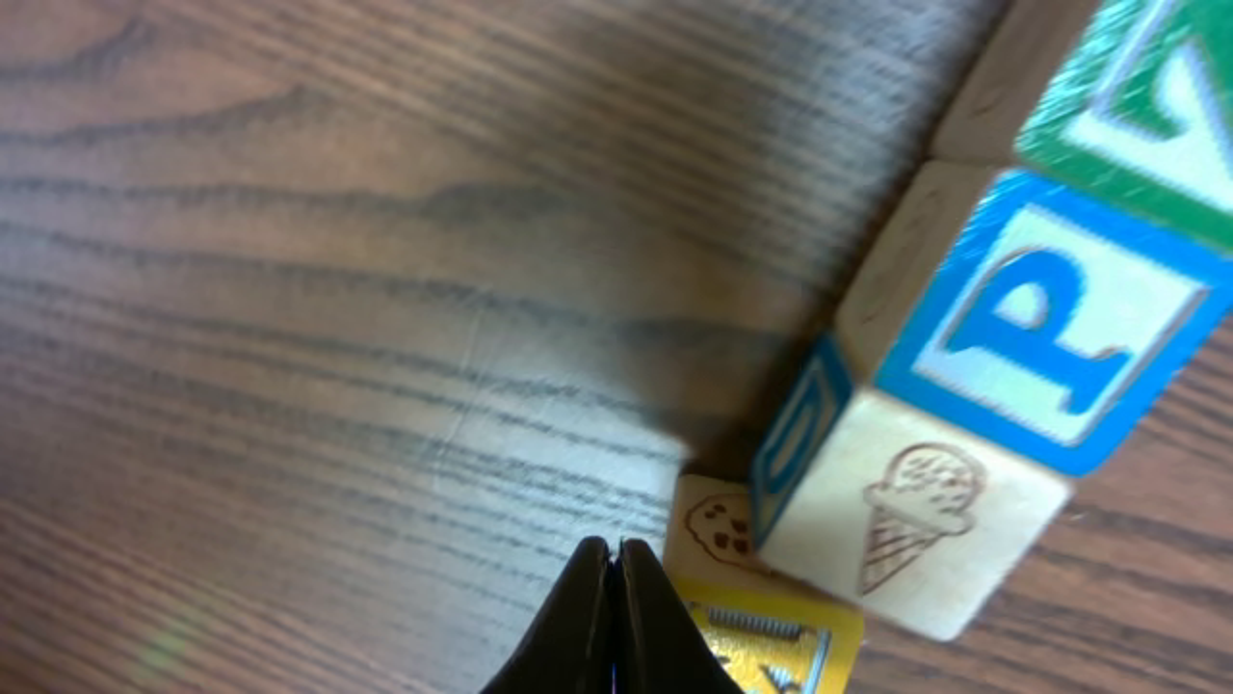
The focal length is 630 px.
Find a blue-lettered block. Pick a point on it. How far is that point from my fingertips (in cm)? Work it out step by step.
Where the fingertips would meet: at (609, 574), depth: about 9.5 cm
Blue-lettered block: at (1029, 309), depth: about 7.3 cm
Forward = object depth - fingertip depth = 7.3 - 9.5 = -2.2 cm
Right of the fingertips: about 4.9 cm
Down from the fingertips: about -3.9 cm
Straight-line distance = sqrt(forward^2 + right^2 + down^2) = sqrt((-2.2)^2 + 4.9^2 + (-3.9)^2) = 6.6 cm
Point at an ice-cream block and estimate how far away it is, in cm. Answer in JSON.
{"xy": [906, 509], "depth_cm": 8.4}
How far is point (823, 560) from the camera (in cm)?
8.8
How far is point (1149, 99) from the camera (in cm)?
6.4
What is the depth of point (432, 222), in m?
0.114
